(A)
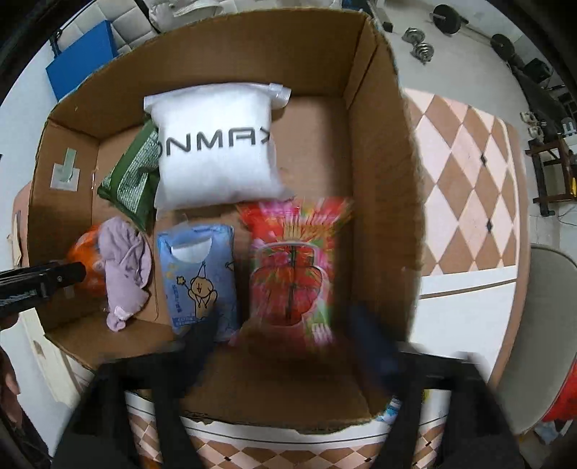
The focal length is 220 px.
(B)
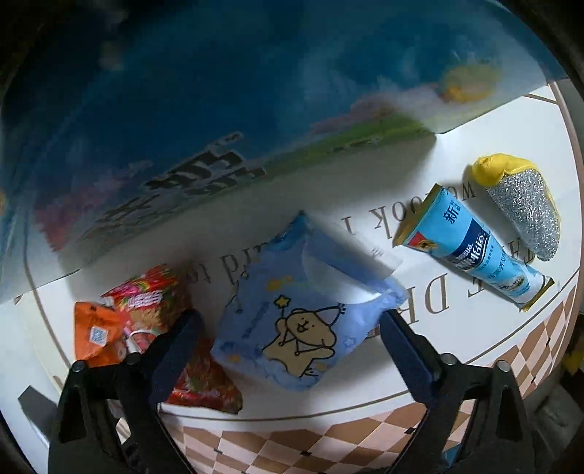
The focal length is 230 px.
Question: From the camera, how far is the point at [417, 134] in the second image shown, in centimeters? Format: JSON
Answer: {"value_cm": 9.7}

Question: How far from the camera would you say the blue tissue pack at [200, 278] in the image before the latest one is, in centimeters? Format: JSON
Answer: {"value_cm": 16.6}

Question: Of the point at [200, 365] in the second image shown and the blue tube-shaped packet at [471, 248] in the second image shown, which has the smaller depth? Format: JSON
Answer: {"value": "blue tube-shaped packet at [471, 248] in the second image shown"}

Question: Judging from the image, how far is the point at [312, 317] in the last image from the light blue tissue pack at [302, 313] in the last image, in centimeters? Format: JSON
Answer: {"value_cm": 0.6}

